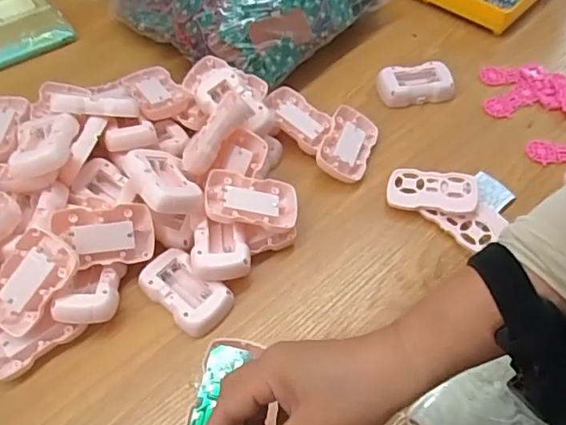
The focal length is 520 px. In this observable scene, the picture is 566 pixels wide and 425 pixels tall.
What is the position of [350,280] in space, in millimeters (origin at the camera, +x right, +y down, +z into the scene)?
(67, 68, 517)

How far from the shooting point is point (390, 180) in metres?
0.581

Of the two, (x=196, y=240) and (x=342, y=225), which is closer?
(x=196, y=240)

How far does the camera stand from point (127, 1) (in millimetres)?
771

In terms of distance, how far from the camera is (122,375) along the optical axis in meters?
0.458

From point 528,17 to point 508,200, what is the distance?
1.192 ft

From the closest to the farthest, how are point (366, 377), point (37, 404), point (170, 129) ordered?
1. point (366, 377)
2. point (37, 404)
3. point (170, 129)

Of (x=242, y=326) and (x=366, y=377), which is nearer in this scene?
(x=366, y=377)

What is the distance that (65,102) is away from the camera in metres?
0.550

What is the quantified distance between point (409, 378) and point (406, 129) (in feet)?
1.350

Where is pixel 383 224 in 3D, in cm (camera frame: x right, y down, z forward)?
(10.7, 1.3, 55.8)

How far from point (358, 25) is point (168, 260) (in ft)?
1.512

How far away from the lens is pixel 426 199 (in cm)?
55.6

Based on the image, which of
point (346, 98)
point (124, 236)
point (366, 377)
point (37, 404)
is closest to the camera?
point (366, 377)

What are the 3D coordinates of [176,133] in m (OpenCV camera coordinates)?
(-0.127, -0.093, 0.624)

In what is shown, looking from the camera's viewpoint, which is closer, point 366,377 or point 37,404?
point 366,377

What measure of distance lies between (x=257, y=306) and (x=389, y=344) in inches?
8.70

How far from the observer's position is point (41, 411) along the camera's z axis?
0.439 meters

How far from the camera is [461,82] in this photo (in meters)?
0.701

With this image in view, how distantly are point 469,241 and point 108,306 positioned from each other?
1.169 ft

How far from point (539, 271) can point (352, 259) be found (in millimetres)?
254

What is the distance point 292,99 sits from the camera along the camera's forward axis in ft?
2.088

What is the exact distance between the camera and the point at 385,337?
30.3 centimetres
